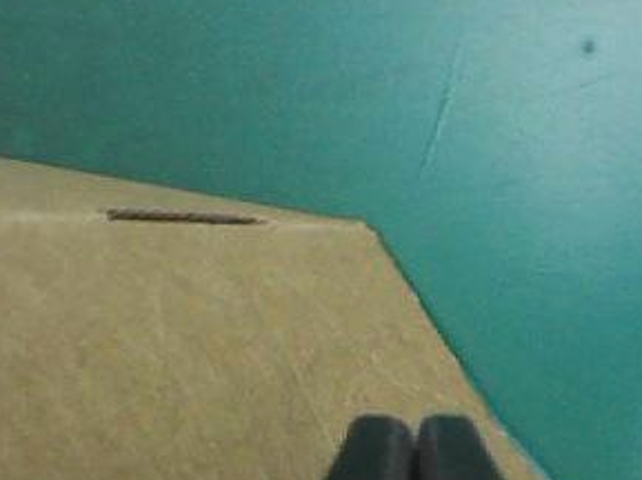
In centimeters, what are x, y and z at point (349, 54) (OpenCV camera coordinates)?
(0.7, -4.6, 27.0)

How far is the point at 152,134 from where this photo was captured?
0.951ft

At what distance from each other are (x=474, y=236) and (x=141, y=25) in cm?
10.3

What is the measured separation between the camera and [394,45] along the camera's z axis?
266mm

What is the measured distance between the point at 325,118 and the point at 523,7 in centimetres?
5.6

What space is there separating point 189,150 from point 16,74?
5.4 centimetres

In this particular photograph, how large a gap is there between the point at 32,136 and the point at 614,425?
0.554ft

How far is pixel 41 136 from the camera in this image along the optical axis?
301 mm

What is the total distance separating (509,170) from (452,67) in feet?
0.093

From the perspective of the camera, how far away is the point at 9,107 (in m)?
0.303

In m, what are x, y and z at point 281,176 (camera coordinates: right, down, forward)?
(-0.010, -0.016, 0.279)

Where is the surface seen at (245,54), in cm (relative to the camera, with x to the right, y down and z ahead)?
(-1.9, -4.7, 27.9)

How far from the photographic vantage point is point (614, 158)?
25.0 cm

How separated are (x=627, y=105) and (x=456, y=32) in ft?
0.146

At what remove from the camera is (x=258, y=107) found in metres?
0.279

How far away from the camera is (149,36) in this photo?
28.8 centimetres

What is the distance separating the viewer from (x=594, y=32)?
0.817 feet

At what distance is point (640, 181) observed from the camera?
0.813ft
